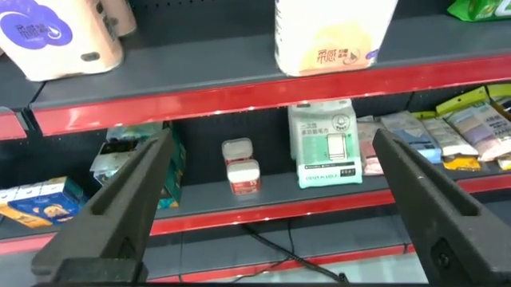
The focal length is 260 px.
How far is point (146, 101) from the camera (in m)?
0.383
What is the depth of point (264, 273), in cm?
94.9
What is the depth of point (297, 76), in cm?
39.1
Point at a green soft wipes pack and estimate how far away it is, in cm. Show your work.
Location: (322, 120)
Endpoints: (293, 147), (357, 140)
Apparent size = √((357 − 293)² + (147 − 140)²) = 64 px
Actual size ≈ 17.6 cm
Distance = focal length × actual size ÷ apparent size = 260 × 17.6 ÷ 64 = 71.5 cm
